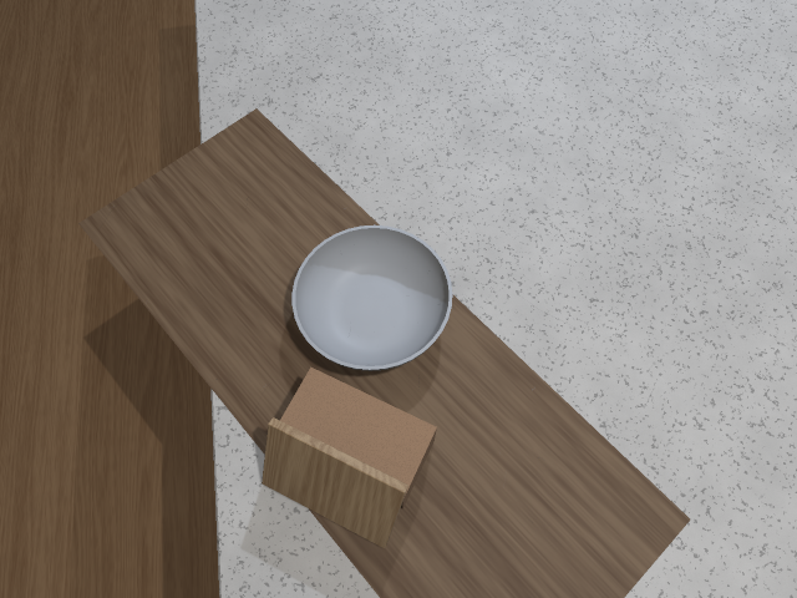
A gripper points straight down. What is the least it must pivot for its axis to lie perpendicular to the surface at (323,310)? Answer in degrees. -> 32
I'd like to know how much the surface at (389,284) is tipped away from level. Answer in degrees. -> 0
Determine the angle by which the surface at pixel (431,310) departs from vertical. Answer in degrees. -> 49
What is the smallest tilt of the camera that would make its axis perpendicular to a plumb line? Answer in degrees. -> 64
